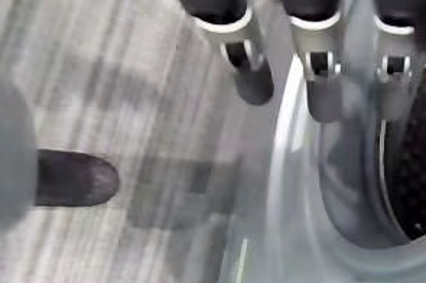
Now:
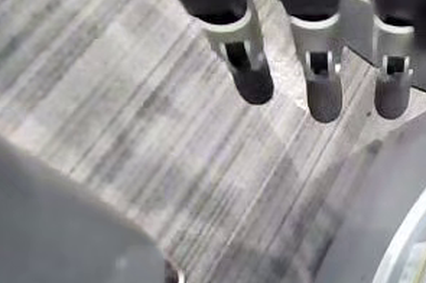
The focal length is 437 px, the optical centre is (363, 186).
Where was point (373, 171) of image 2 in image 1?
[279, 26]
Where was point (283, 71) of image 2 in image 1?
out of view
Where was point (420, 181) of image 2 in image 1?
hidden
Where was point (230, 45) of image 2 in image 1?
on the gripper
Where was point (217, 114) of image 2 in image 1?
[95, 0]
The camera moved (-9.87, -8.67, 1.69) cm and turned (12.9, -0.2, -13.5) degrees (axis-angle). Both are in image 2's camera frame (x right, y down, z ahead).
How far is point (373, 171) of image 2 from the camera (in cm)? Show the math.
In image 1: (279, 26)
Lens distortion: small
With the camera's turn undone = (279, 26) rotated by (-12.9, 0.2, 13.5) degrees = (312, 116)
Disparity in x = 312 − 373 = -61 px
Pixels from centre = 312 − 363 = -51 px
Depth = (focal length × move right − pixels from centre × move ahead) / disparity = (437 × (-9.87) − (-51) × 1.69) / (-61) = (-4313.19 − (-86.19)) / (-61) = -4227 / (-61) = 69.3 cm
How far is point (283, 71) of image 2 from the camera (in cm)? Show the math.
In image 1: out of view, so can't triangulate
Depth by eye ≈ 69.3 cm
